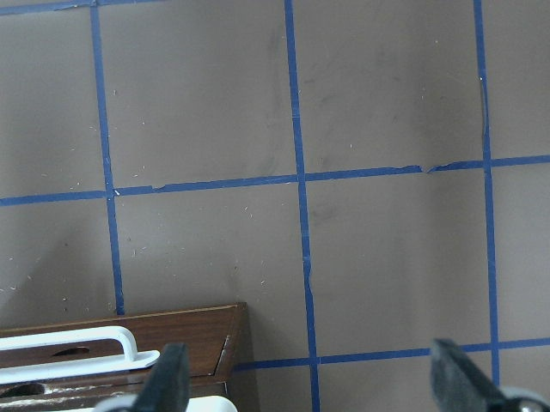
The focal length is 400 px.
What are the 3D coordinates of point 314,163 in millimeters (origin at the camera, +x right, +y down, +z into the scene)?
(49, -56, 508)

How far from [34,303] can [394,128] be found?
51.6cm

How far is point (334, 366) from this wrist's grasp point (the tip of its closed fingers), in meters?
0.40

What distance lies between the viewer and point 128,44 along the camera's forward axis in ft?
1.64

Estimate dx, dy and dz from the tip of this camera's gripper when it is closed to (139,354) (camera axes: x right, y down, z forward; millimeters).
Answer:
(-144, 85, 226)

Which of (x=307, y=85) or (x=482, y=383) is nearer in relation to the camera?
(x=482, y=383)

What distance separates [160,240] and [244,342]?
17.1 centimetres

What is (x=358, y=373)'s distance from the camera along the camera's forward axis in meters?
0.52

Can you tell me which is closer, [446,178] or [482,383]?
[482,383]

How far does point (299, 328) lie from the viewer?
520 mm

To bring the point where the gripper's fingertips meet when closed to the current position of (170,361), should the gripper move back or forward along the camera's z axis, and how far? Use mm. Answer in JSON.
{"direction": "back", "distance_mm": 30}

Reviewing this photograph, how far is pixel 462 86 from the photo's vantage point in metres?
0.50

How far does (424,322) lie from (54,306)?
0.48m

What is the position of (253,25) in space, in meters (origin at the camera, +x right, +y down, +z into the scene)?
(-0.028, -0.228, 0.498)

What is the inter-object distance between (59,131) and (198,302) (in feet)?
0.92

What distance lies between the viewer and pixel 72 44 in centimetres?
49.8

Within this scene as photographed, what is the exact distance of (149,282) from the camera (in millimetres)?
516

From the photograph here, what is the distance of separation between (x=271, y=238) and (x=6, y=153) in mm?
354

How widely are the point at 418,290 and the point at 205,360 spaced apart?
296 mm

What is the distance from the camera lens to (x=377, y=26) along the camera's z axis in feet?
1.64

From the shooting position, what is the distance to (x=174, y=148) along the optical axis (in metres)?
0.51

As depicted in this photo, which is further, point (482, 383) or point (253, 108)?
point (253, 108)

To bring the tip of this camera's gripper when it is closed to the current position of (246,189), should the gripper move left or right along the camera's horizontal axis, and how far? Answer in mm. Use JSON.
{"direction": "left", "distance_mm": 50}

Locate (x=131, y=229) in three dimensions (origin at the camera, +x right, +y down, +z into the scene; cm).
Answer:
(-18.6, 2.9, 51.2)

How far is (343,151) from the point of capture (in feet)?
1.67
